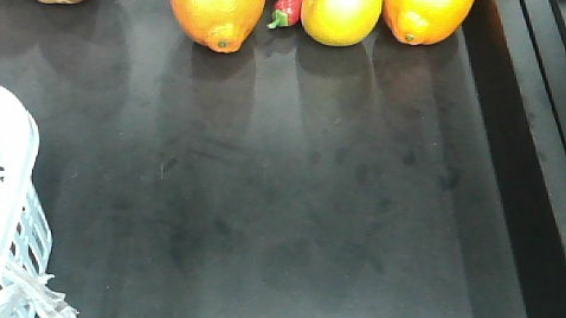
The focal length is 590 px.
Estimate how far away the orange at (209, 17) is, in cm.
59.0
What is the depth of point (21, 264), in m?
0.42
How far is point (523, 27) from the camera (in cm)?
57.6
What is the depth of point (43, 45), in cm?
62.4
